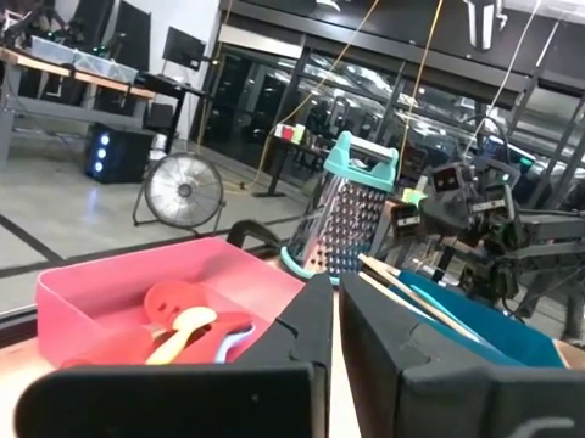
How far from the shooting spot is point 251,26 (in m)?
5.34

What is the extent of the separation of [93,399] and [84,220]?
290.2cm

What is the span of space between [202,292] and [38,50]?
3296 millimetres

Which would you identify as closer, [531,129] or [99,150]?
[99,150]

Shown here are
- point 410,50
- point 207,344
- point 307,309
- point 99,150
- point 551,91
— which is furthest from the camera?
point 410,50

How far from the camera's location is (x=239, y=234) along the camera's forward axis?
752 millimetres

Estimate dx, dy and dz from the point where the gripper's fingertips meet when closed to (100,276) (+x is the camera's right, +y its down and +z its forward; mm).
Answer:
(-196, 35, 269)

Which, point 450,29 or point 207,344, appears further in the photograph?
point 450,29

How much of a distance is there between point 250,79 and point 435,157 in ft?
8.53

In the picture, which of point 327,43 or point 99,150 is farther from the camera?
point 327,43

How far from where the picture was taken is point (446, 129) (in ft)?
14.85

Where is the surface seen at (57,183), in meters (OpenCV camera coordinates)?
(-1.808, -0.276, 3.075)

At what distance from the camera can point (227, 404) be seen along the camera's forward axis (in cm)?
3.6

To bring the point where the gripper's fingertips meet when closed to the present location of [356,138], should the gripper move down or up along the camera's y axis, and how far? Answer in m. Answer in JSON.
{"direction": "up", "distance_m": 0.155}

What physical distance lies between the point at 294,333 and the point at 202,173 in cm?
292.7

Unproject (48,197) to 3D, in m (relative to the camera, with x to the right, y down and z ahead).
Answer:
(-1.683, -0.146, 2.747)

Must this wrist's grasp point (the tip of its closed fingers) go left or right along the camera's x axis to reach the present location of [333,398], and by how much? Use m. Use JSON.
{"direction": "right", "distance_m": 0.029}

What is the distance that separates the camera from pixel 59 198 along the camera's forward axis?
9.224 ft

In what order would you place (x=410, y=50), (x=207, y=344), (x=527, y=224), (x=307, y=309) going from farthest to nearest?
1. (x=410, y=50)
2. (x=527, y=224)
3. (x=207, y=344)
4. (x=307, y=309)

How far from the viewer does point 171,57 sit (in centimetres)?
391.0

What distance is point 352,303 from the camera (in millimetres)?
86

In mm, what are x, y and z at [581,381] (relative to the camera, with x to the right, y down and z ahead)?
(26, 15, 35)

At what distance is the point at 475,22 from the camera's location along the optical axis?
130.38 inches

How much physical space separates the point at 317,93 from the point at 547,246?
4624 millimetres

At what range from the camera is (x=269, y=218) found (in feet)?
13.30

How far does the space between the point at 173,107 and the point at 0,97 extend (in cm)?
167.9

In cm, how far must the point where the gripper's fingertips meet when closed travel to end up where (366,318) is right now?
3.2
